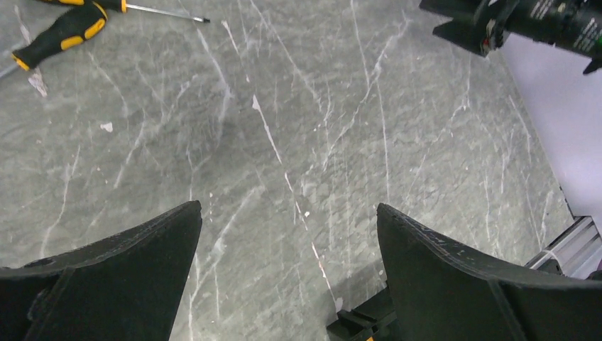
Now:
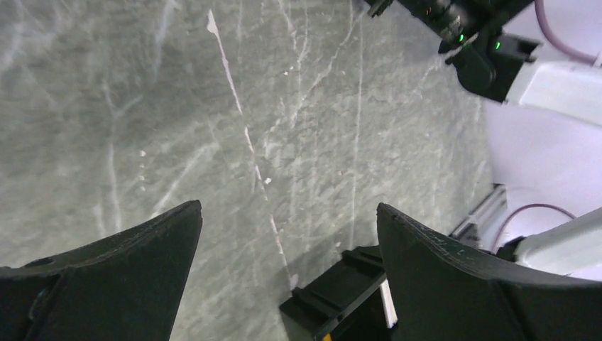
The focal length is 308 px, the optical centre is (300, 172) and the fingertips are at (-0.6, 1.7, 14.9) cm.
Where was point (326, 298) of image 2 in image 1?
[366, 314]
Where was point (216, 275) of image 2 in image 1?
[268, 291]
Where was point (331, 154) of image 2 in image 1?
[363, 190]
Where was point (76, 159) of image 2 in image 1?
[169, 200]
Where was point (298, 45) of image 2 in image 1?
[323, 108]
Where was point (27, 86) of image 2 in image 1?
[145, 156]
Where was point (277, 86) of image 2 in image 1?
[308, 140]
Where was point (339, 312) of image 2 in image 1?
[374, 323]
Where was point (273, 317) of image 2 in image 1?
[322, 338]
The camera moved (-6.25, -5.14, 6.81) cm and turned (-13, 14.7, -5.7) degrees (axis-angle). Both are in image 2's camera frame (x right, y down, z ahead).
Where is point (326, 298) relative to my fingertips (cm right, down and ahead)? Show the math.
In image 1: (366, 314)
Lens distortion: small
With the camera's turn undone = (366, 314) rotated by (13, -14.7, 5.7) degrees = (274, 236)
Parallax in y = 236 - 298 = -62 px
Pixels from centre = 236 - 172 = 64 px
Depth = (focal length * move down - pixels from centre * move ahead) / parallax = (308 * (-5.14) - 64 * 6.81) / (-62) = (-1583.12 - 435.84) / (-62) = -2018.96 / (-62) = 32.6 cm
Right of the camera ≈ 2.9 cm
Down from the camera ≈ 13.4 cm
From the fingertips = (right, down, depth) - fingertips = (2.9, 13.4, 32.6) - (-0.6, 1.7, 14.9) = (3.5, 11.7, 17.7) cm
Between the fingers? no
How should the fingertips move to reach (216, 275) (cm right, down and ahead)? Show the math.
In image 1: (268, 291)
Lens distortion: small
With the camera's turn undone = (268, 291) rotated by (13, -14.7, 5.7) degrees = (180, 213)
Parallax in y = 213 - 275 = -62 px
Pixels from centre = 213 - 172 = 41 px
Depth = (focal length * move down - pixels from centre * move ahead) / parallax = (308 * (-5.14) - 41 * 6.81) / (-62) = (-1583.12 - 279.21) / (-62) = -1862.33 / (-62) = 30.0 cm
Right of the camera = (x - centre x) * depth / focal length = (216 - 300) * 30.0 / 308 = -8.2 cm
Down from the camera = (y - centre y) * depth / focal length = (275 - 172) * 30.0 / 308 = 10.0 cm
From the fingertips = (right, down, depth) - fingertips = (-8.2, 10.0, 30.0) - (-0.6, 1.7, 14.9) = (-7.6, 8.3, 15.1) cm
Between the fingers? no
